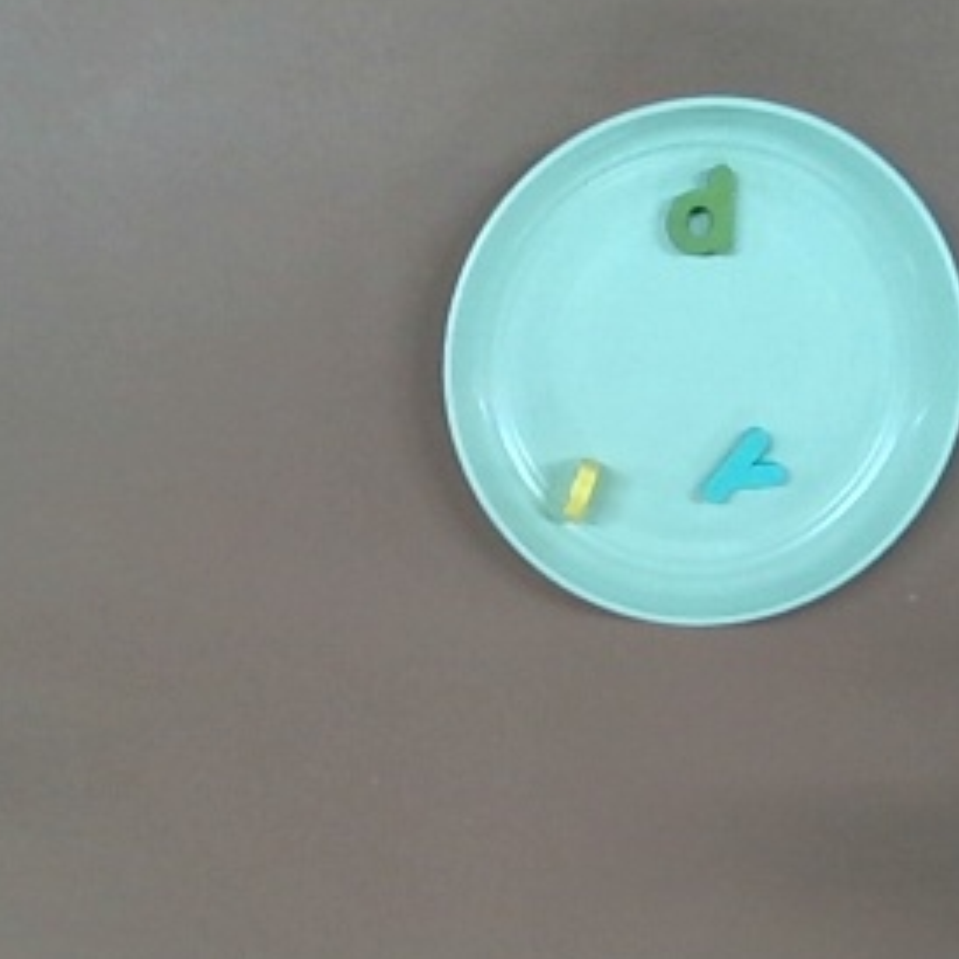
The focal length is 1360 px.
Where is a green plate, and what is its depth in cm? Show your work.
Pixel: (806, 302)
Opposite edges: (707, 99), (707, 624)
Span in the image = 624 − 99 = 525 px
Actual span ≈ 19.9 cm
Depth = focal length × actual span / span in the image = 1360 × 19.9 / 525 = 51.6 cm
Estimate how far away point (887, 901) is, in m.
0.591
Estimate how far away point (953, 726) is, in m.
0.568
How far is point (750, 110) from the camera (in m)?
0.492
